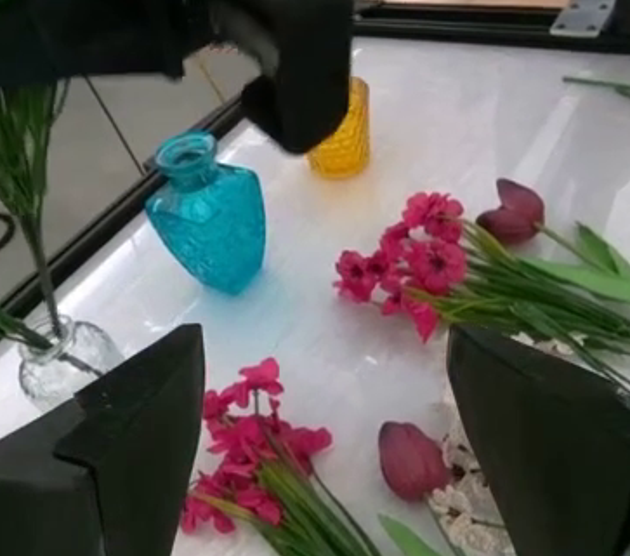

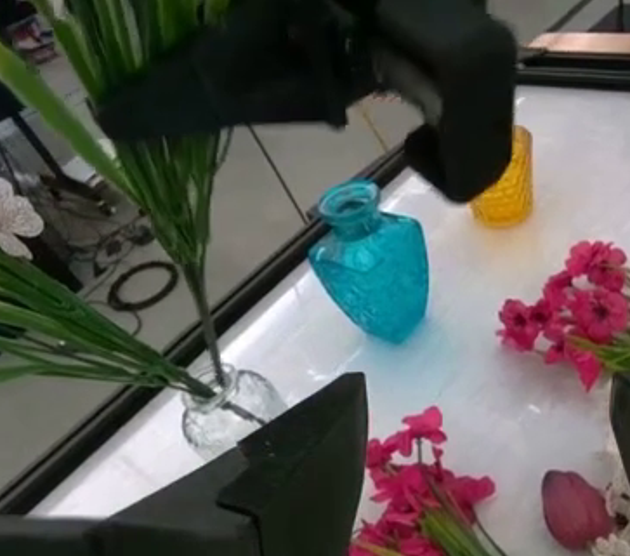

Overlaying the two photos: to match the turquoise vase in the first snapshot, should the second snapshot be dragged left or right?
left
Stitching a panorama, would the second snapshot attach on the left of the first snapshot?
yes
